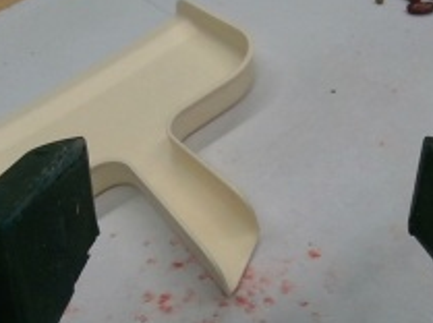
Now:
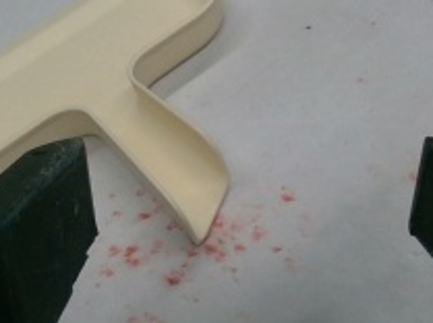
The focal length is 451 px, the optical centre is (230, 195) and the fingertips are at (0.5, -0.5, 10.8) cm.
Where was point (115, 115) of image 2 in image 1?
[151, 166]
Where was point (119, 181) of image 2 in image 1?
[153, 229]
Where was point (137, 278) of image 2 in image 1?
out of view
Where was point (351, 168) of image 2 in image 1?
[374, 228]
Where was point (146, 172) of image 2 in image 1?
[179, 220]
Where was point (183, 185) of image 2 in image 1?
[215, 235]
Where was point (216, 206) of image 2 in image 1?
[246, 258]
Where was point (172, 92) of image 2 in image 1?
[205, 146]
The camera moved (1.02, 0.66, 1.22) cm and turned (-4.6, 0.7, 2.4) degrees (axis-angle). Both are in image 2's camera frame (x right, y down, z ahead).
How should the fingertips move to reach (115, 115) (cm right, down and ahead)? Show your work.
Match in image 1: (151, 166)
Lens distortion: small
Without the rotation = (151, 166) rotated by (4.6, -0.7, -2.4) degrees = (143, 133)
Shift in x = 143 - 115 = 28 px
Pixels from centre = 143 - 230 = -87 px
Depth = (focal length * move right - pixels from centre * move ahead) / shift = (451 * 1.02 - (-87) * 1.22) / 28 = (460.02 - (-106.14)) / 28 = 566.16 / 28 = 20.2 cm
Right of the camera = (x - centre x) * depth / focal length = (115 - 230) * 20.2 / 451 = -5.2 cm
Down from the camera = (y - centre y) * depth / focal length = (115 - 195) * 20.2 / 451 = -3.6 cm
Offset = (right, down, depth) - fingertips = (-5.2, -3.6, 20.2) - (0.5, -0.5, 10.8) = (-5.7, -3.1, 9.4) cm
Between the fingers? no
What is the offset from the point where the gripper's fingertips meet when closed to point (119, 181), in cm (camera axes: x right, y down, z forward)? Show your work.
Match in image 1: (153, 229)
Lens distortion: small
Without the rotation = (153, 229) rotated by (4.6, -0.7, -2.4) degrees = (148, 196)
Shift in x = 148 - 119 = 29 px
Pixels from centre = 148 - 230 = -82 px
Depth = (focal length * move right - pixels from centre * move ahead) / shift = (451 * 1.02 - (-82) * 1.22) / 29 = (460.02 - (-100.04)) / 29 = 560.06 / 29 = 19.3 cm
Right of the camera = (x - centre x) * depth / focal length = (119 - 230) * 19.3 / 451 = -4.8 cm
Down from the camera = (y - centre y) * depth / focal length = (181 - 195) * 19.3 / 451 = -0.6 cm
Offset = (right, down, depth) - fingertips = (-4.8, -0.6, 19.3) - (0.5, -0.5, 10.8) = (-5.3, -0.1, 8.5) cm
Between the fingers? no
